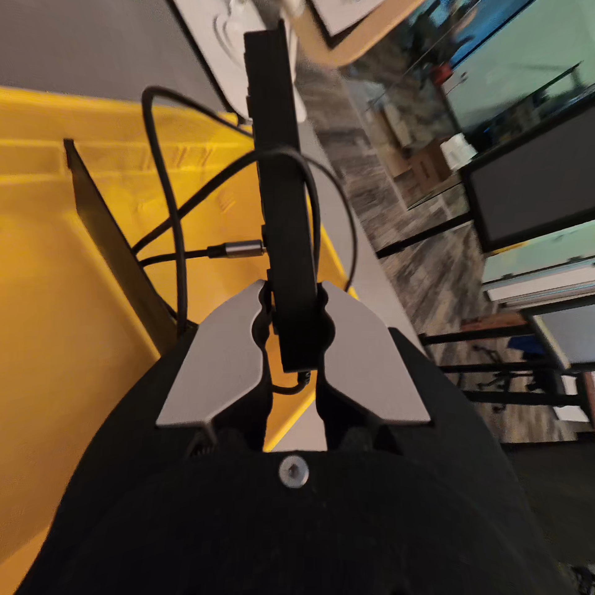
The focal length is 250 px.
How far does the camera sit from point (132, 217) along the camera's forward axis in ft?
0.726

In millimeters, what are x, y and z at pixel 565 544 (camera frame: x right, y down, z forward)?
(825, 761, 770)

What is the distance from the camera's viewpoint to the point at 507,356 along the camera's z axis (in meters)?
3.307

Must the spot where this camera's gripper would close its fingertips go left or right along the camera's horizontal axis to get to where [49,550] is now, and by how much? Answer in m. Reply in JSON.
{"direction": "left", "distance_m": 0.042}

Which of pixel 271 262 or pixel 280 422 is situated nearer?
pixel 271 262

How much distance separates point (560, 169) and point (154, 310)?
0.798 m

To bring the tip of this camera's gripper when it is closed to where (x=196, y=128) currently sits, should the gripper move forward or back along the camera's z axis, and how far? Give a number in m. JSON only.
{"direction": "forward", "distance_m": 0.032}

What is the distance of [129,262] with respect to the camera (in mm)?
152

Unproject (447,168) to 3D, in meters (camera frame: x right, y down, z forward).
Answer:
(1.602, -1.383, 2.675)

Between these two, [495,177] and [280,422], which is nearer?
[280,422]

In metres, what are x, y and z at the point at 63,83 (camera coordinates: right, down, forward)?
(-0.201, -0.184, 0.215)

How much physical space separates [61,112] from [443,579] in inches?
8.40

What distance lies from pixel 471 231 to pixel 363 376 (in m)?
4.964

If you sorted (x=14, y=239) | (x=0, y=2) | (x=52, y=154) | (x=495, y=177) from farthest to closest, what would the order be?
(x=495, y=177) > (x=0, y=2) > (x=14, y=239) > (x=52, y=154)

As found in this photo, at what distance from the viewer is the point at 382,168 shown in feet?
7.916

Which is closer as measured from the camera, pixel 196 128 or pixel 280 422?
pixel 280 422

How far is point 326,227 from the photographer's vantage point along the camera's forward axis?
402 mm

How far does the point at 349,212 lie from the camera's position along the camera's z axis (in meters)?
0.415

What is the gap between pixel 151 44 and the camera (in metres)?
0.280

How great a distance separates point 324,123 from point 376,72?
197.6cm

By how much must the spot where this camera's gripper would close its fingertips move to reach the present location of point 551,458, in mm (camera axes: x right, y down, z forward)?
(720, 462, 562)

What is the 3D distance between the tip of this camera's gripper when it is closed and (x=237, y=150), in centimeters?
15.8

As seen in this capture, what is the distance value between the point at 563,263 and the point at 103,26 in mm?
4238

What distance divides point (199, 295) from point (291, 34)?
28.5 cm

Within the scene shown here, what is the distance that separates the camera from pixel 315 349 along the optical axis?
120 mm

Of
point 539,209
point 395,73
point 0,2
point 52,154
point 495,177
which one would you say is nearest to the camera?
point 52,154

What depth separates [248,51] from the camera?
4.37 inches
